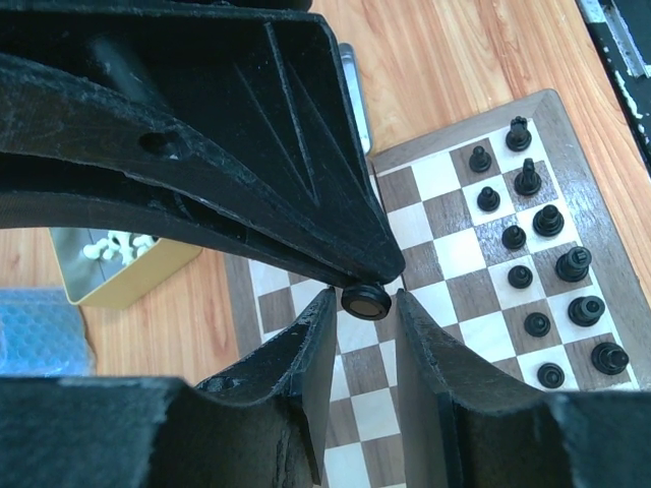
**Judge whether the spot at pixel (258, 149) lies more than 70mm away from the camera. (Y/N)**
Y

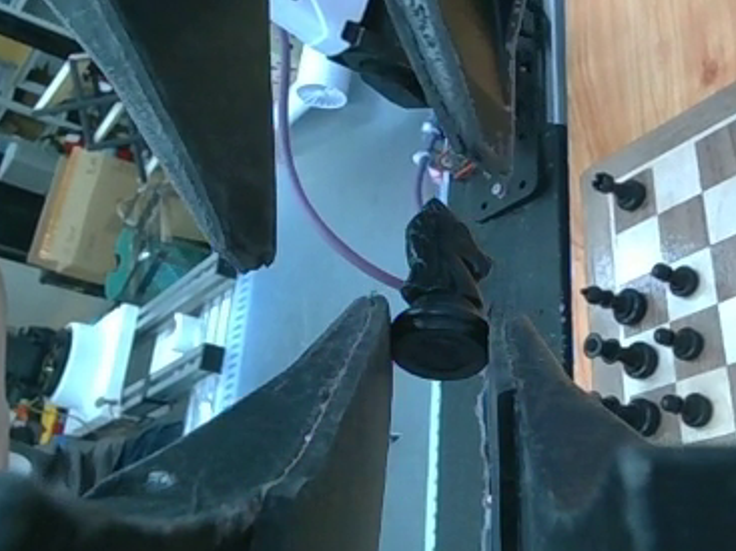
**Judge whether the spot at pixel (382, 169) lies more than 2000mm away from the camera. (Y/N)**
N

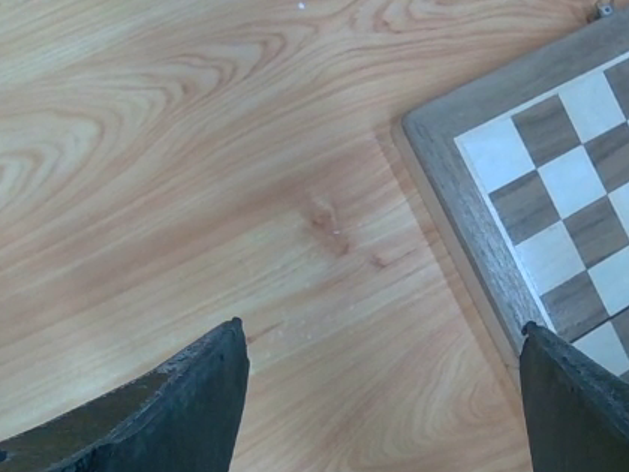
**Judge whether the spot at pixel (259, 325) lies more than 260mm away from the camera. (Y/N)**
Y

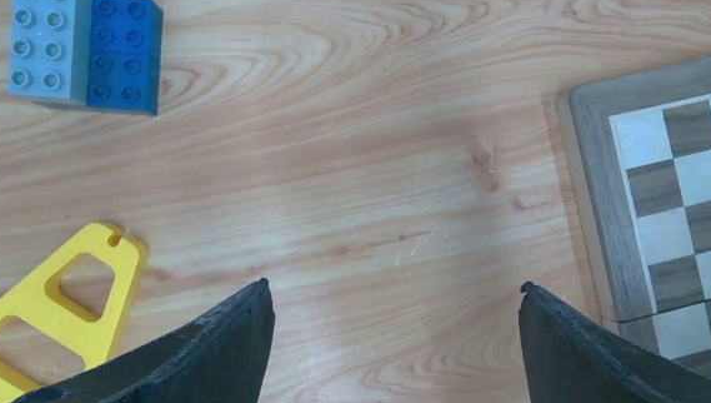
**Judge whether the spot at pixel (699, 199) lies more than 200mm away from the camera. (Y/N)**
Y

